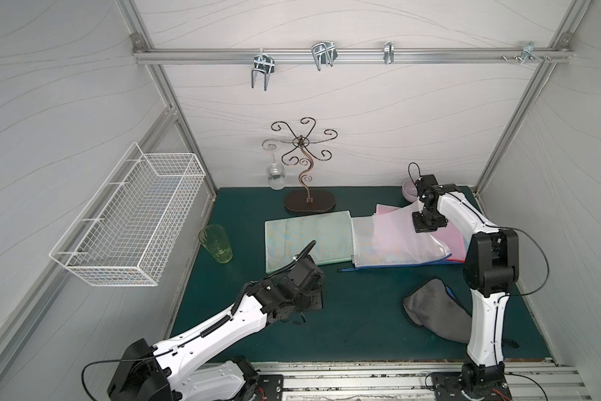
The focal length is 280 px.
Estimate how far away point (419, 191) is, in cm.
86.7
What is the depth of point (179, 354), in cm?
43.3
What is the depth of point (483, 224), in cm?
62.0
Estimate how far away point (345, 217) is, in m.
1.139
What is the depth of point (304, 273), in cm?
60.8
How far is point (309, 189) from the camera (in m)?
1.135
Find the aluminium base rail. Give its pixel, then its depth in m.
(330, 385), 0.765 m
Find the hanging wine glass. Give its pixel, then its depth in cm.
(276, 171), 98.0 cm
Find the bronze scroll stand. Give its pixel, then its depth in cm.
(306, 200), 117.7 cm
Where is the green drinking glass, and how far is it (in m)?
(214, 238), 0.963 m
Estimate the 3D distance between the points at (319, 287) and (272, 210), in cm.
55.1
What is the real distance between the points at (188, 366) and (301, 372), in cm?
44.1
